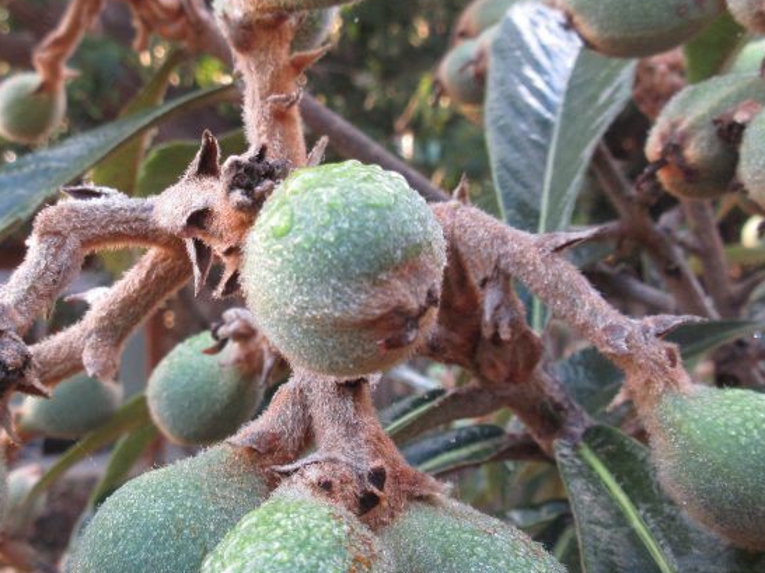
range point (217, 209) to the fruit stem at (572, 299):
5.3 cm
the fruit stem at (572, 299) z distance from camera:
17.8 cm
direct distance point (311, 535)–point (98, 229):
5.3 cm
